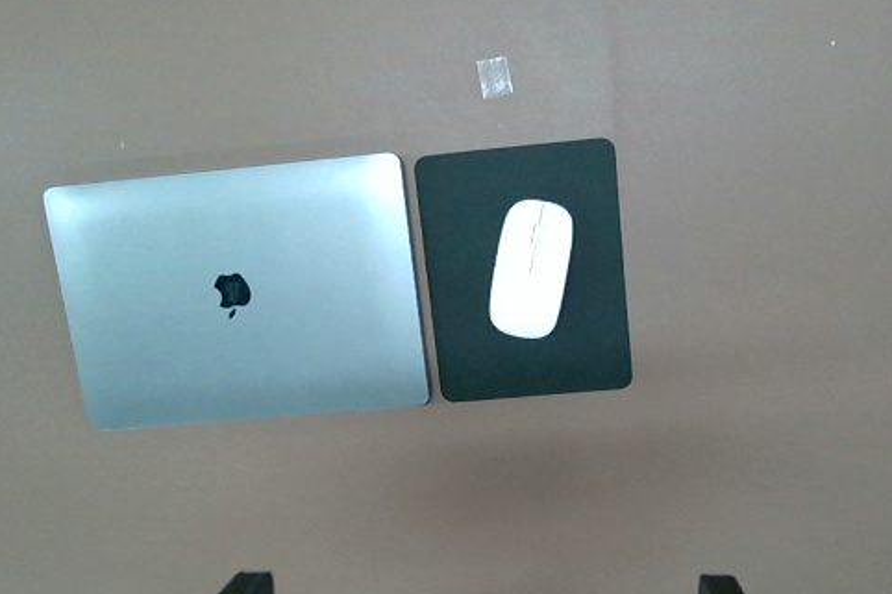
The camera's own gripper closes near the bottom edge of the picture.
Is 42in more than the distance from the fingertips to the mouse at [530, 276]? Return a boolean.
true

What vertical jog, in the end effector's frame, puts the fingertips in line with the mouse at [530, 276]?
2.4in up

